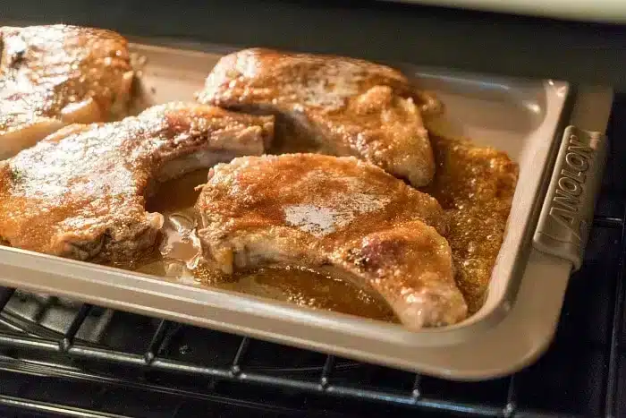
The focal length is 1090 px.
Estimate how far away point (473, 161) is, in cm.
72.4
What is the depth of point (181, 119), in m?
0.74
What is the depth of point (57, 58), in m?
0.80
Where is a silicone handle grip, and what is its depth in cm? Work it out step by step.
Pixel: (572, 196)
Endpoints: (558, 255), (587, 132)
Size in pixels = sqrt((587 - 558)**2 + (255 - 132)**2) = 126 px
Real size ~ 7.5 cm
Distance from the camera = focal length * real size / size in pixels = 1090 * 7.5 / 126 = 64.9 cm
